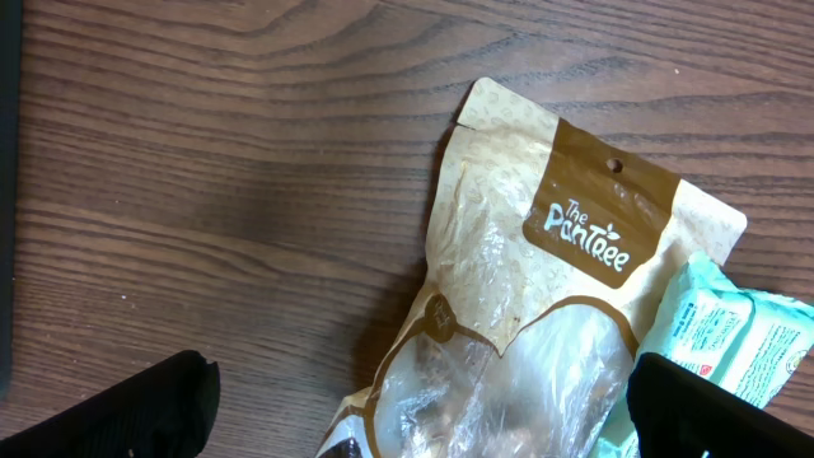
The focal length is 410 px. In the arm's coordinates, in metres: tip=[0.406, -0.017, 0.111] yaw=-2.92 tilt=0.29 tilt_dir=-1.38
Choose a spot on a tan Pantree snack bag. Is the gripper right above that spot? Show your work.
Tan Pantree snack bag: pixel (569, 227)
Going straight down, the gripper lands at: (404, 258)
Error right in the picture ≈ 0.073 m
Error up in the picture ≈ 0.022 m
Picture right, in the arm's axes = (cos(yaw), sin(yaw)) = (cos(-2.92), sin(-2.92)) = (-0.976, -0.220)
Picture up, in the arm's axes = (-sin(yaw), cos(yaw)) = (0.220, -0.976)
Move = error right * picture right + error up * picture up = 0.073 * (-0.976, -0.220) + 0.022 * (0.220, -0.976) = (-0.066, -0.038) m
New position = tip + move = (0.406, -0.017) + (-0.066, -0.038) = (0.340, -0.055) m
Distance to move = sqrt((-0.066)^2 + (-0.038)^2) = 0.076 m
Lined up (within 0.02 m)? 0.076 >= 0.02, so no
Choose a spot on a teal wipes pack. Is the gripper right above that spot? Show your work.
Teal wipes pack: pixel (733, 332)
Going straight down, the gripper lands at: (404, 258)
Error right in the picture ≈ 0.146 m
Error up in the picture ≈ -0.024 m
Picture right, in the arm's axes = (cos(yaw), sin(yaw)) = (cos(-2.92), sin(-2.92)) = (-0.976, -0.220)
Picture up, in the arm's axes = (-sin(yaw), cos(yaw)) = (0.220, -0.976)
Move = error right * picture right + error up * picture up = 0.146 * (-0.976, -0.220) + (-0.024) * (0.220, -0.976) = (-0.148, -0.009) m
New position = tip + move = (0.406, -0.017) + (-0.148, -0.009) = (0.258, -0.026) m
Distance to move = sqrt((-0.148)^2 + (-0.009)^2) = 0.148 m
Lined up (within 0.02 m)? 0.148 >= 0.02, so no
